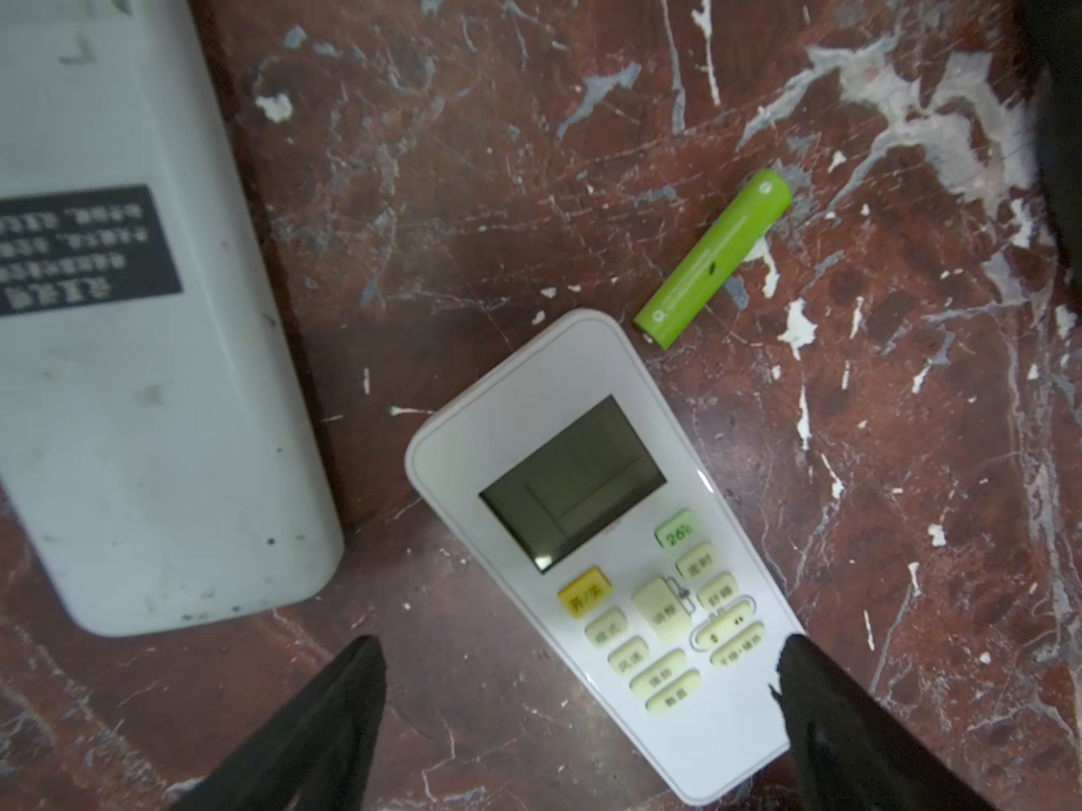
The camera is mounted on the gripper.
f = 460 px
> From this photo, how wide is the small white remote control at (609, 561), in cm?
around 5.4cm
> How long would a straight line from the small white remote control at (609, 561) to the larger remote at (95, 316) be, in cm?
around 10.9cm
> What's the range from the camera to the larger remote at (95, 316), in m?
around 0.080m
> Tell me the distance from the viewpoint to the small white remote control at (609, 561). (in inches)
around 4.3in
